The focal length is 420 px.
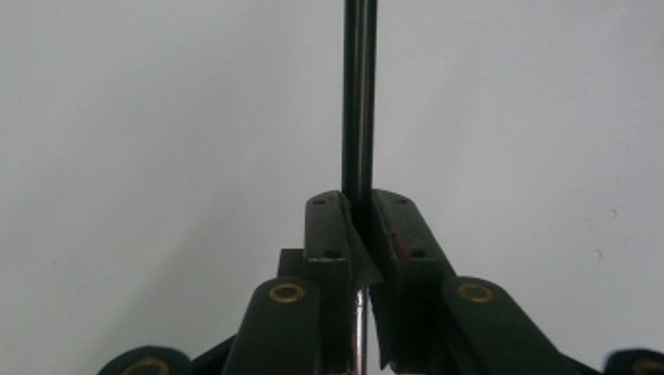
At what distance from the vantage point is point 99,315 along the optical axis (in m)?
0.17

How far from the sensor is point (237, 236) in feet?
0.61

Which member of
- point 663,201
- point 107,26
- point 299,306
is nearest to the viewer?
point 299,306

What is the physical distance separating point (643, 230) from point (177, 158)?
229mm

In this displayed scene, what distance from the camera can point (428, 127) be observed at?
0.684ft

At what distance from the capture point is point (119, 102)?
190mm

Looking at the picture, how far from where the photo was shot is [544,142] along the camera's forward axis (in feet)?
0.71

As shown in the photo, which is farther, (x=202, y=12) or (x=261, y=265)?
(x=202, y=12)

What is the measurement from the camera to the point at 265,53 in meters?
0.20

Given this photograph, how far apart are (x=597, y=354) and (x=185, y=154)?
0.21 m

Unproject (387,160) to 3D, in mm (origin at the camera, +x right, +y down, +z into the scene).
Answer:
(26, -13, 202)

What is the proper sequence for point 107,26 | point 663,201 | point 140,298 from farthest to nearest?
point 663,201 > point 107,26 > point 140,298

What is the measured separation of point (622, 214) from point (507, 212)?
61 millimetres

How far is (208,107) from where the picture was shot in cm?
19.5

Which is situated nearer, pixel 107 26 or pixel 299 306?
pixel 299 306

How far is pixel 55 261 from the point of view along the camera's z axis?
0.565 feet

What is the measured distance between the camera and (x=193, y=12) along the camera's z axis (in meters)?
0.20

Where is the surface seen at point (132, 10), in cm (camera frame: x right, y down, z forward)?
(-9.5, -8.4, 20.0)

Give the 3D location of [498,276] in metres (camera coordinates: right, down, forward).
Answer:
(0.078, 0.042, 0.199)

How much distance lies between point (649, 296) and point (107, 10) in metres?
0.29

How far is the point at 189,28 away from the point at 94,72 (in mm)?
49
